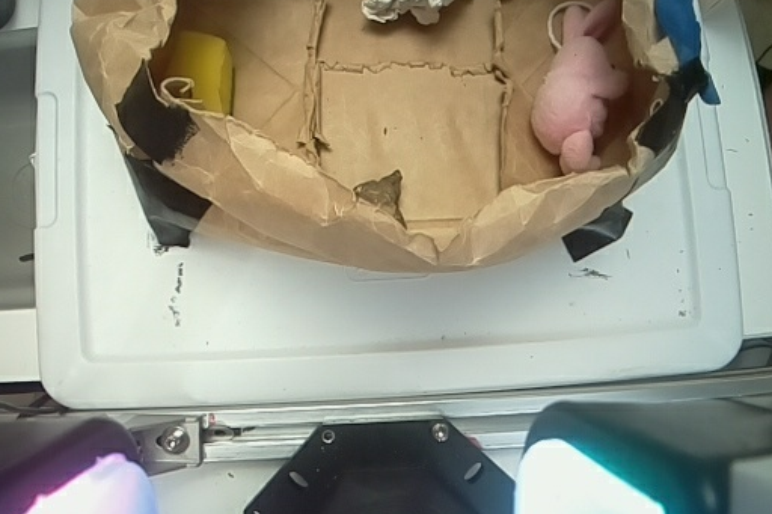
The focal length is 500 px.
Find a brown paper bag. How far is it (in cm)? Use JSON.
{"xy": [349, 100], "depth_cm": 28.6}
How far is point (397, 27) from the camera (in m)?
0.288
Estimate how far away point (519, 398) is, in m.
0.273
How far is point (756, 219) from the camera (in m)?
0.276
